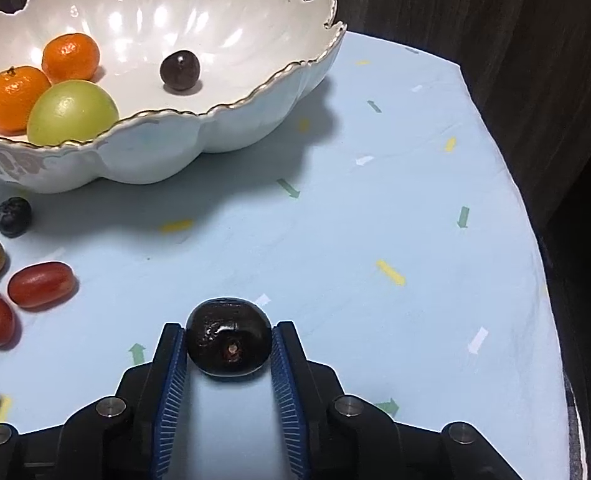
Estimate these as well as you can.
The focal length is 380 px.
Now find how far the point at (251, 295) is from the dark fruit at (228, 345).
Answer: approximately 0.041 meters
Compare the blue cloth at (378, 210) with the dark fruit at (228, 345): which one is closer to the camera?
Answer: the dark fruit
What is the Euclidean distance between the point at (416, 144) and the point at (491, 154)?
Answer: approximately 0.054 meters
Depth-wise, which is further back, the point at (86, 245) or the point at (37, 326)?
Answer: the point at (86, 245)
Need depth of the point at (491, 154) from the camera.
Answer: approximately 0.227 meters
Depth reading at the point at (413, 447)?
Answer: approximately 0.075 meters
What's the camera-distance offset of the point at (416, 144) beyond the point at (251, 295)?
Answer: approximately 0.076 meters
